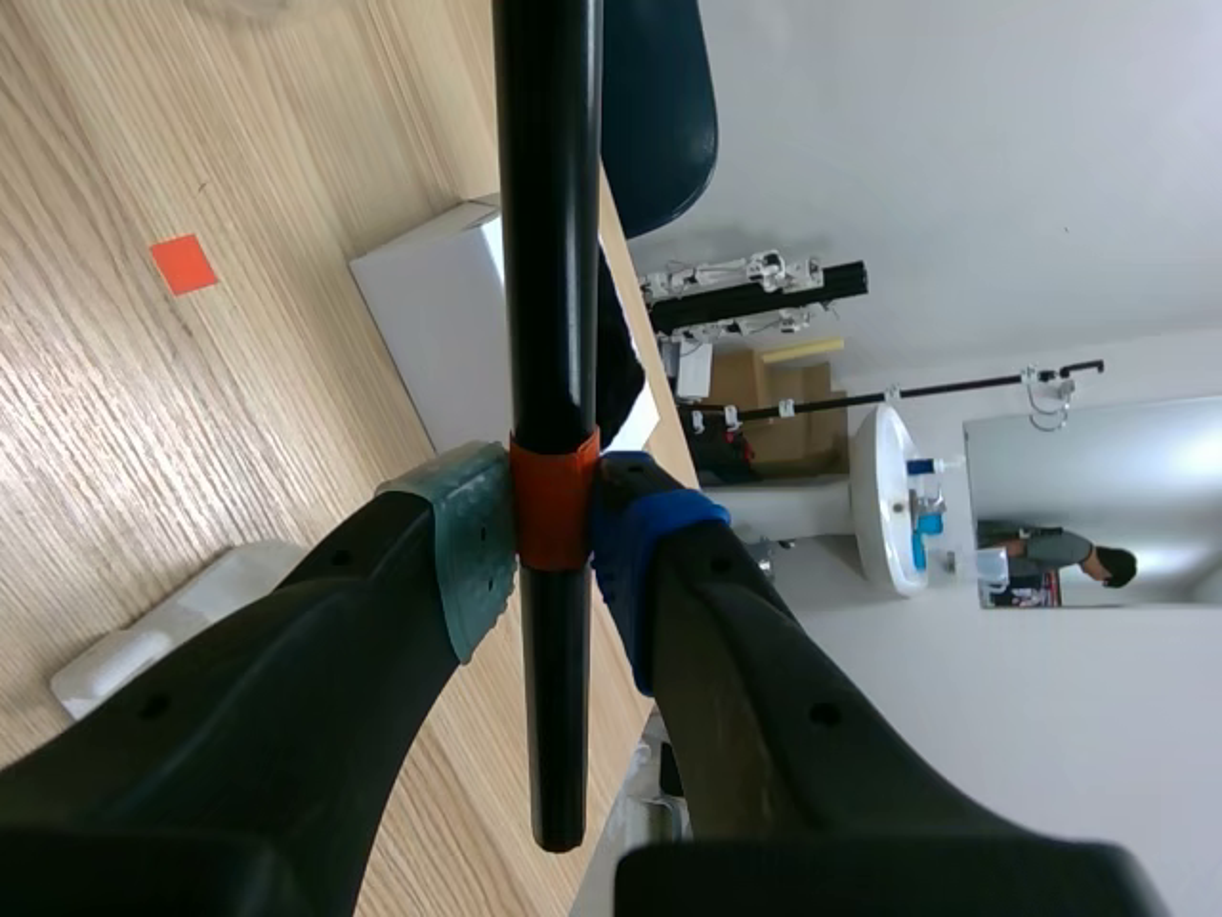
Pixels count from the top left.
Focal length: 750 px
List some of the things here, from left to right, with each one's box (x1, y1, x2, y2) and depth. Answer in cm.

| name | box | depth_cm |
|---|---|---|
| white plastic object | [50, 541, 307, 720] | 26.8 |
| orange square sticker | [149, 235, 218, 296] | 27.3 |
| white box | [349, 195, 659, 451] | 33.4 |
| dark blue chair | [601, 0, 718, 239] | 62.7 |
| white plastic object | [674, 342, 714, 399] | 226.7 |
| cardboard box | [708, 350, 848, 478] | 246.8 |
| white plastic object | [777, 308, 811, 334] | 203.7 |
| white plastic object | [787, 258, 825, 292] | 179.9 |
| white sink | [850, 405, 928, 596] | 218.9 |
| wall mirror | [964, 397, 1222, 608] | 224.2 |
| white plastic object | [976, 546, 1010, 594] | 224.1 |

